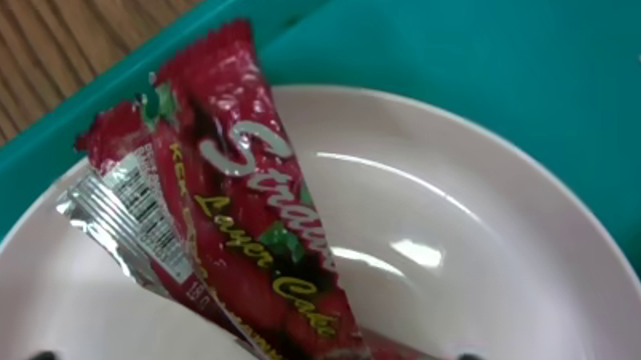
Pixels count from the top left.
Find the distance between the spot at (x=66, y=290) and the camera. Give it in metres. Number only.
0.136
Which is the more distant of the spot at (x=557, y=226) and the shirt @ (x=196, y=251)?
Shirt not found
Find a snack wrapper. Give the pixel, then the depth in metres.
(x=259, y=274), 0.099 m
